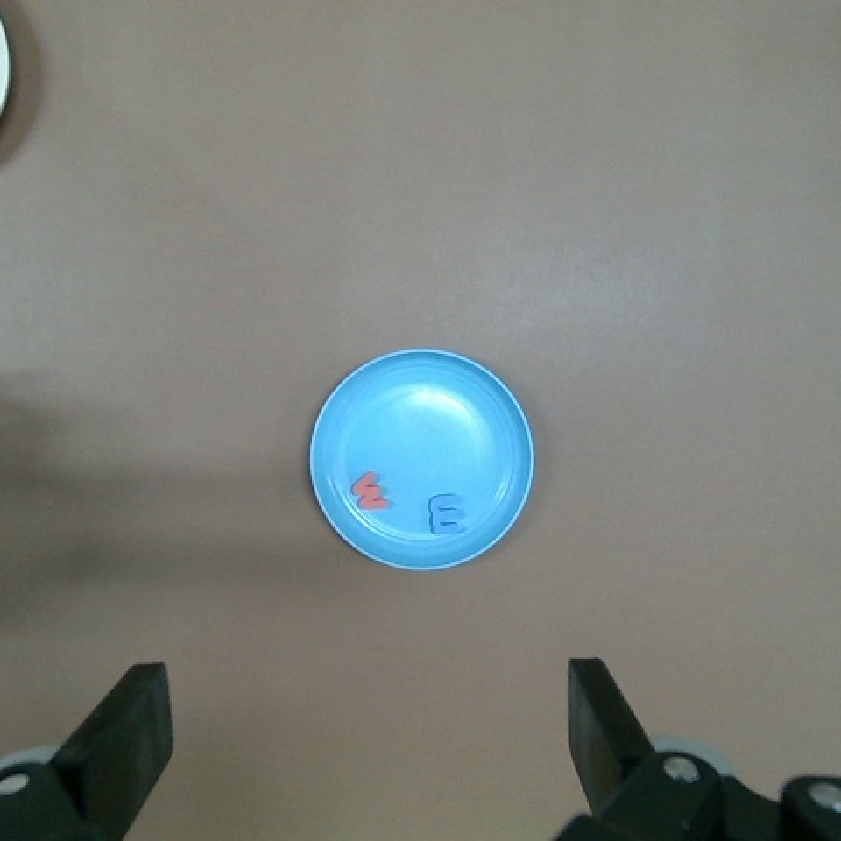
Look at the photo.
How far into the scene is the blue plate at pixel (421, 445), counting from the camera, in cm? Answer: Around 61.8 cm.
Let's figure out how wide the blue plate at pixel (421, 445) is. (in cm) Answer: The blue plate at pixel (421, 445): about 19.8 cm.
